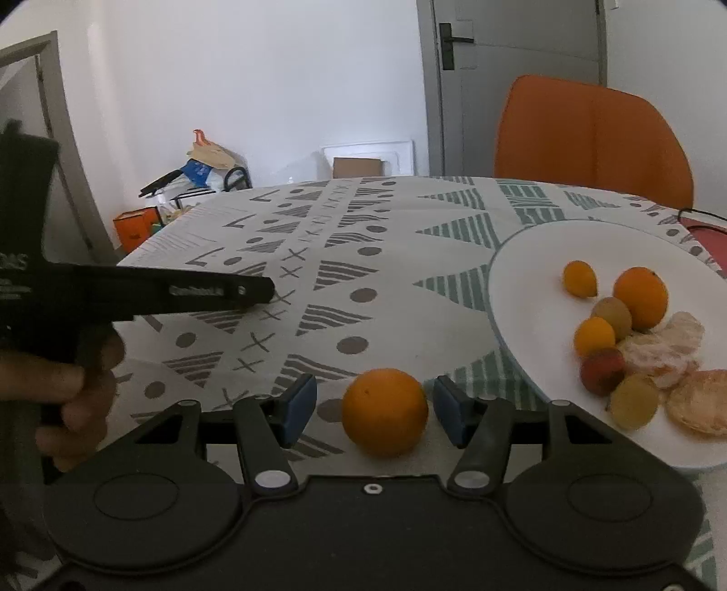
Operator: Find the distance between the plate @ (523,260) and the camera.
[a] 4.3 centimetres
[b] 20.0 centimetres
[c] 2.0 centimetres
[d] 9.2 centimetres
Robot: b
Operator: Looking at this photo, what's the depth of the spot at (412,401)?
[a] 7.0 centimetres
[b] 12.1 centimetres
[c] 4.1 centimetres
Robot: b
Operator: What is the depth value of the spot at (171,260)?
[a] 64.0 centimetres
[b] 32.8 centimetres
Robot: b
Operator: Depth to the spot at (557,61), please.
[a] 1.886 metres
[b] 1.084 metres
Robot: b
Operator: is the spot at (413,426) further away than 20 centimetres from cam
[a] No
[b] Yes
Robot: a
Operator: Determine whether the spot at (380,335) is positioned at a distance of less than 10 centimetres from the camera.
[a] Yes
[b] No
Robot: b
